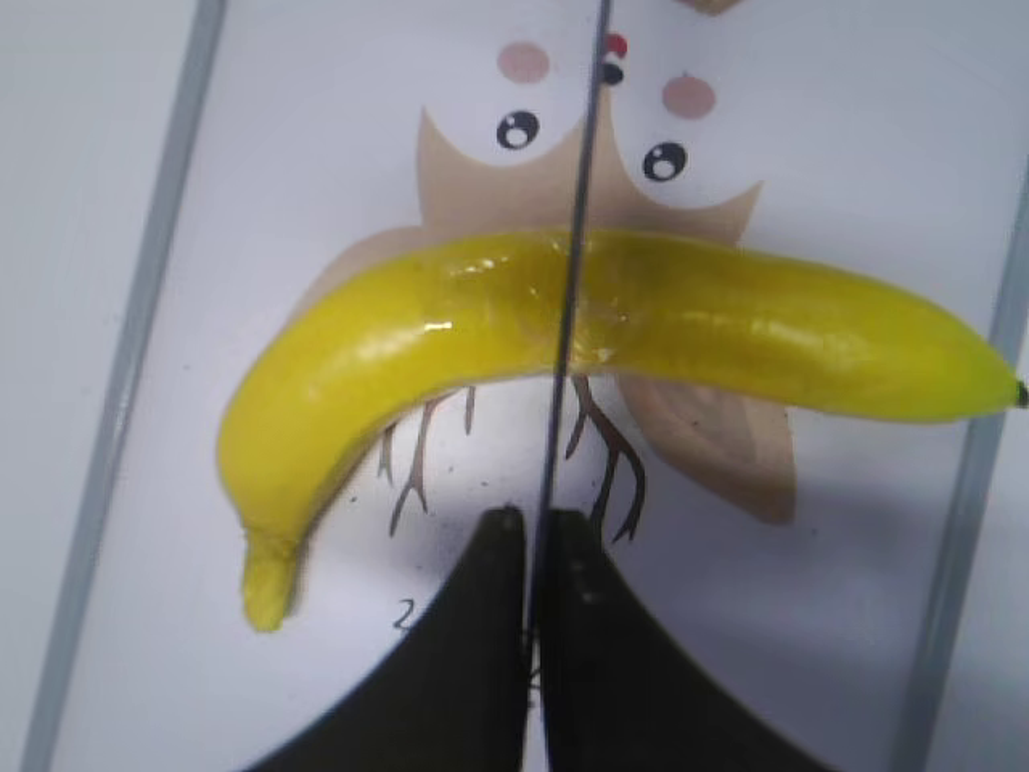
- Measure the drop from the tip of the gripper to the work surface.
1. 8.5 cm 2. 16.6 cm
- 1
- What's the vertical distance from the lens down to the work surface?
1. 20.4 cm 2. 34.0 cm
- 1
